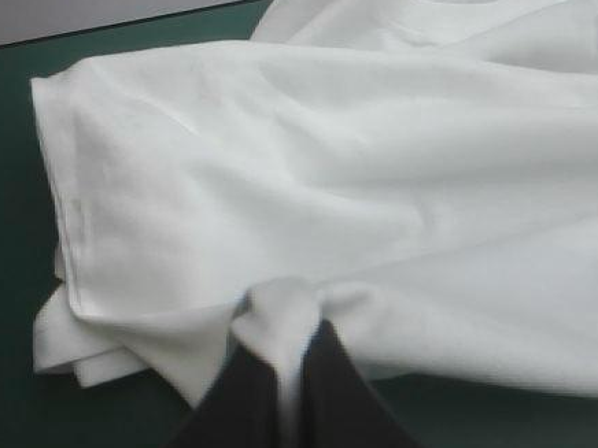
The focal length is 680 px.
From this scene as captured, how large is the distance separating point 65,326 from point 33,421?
0.149 ft

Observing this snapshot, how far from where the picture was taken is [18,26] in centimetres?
33.2

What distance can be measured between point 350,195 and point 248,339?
6.63 inches

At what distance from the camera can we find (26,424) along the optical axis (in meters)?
0.271

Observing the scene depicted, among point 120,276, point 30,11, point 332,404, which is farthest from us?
point 30,11

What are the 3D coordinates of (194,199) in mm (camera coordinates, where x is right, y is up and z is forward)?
(-39, 9, 253)

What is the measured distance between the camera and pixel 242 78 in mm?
273

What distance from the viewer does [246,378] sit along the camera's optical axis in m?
0.095

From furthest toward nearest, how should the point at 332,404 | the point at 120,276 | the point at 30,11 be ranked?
the point at 30,11
the point at 120,276
the point at 332,404

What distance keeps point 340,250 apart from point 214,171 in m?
0.057

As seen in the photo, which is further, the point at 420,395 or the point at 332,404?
the point at 420,395

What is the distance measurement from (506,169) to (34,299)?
0.204m

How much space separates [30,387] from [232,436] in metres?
0.222

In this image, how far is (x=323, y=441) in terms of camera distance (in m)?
0.081

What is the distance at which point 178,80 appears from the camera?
27.1 cm

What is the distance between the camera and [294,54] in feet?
0.910

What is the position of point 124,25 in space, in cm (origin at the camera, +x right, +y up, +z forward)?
(-8.8, 10.0, 33.7)

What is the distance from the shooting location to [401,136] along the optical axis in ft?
0.898

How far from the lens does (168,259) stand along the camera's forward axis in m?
0.247

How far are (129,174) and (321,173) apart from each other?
0.244 feet

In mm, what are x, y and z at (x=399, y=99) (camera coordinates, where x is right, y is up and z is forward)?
(42, 53, 284)

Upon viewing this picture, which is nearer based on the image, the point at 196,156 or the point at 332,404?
the point at 332,404
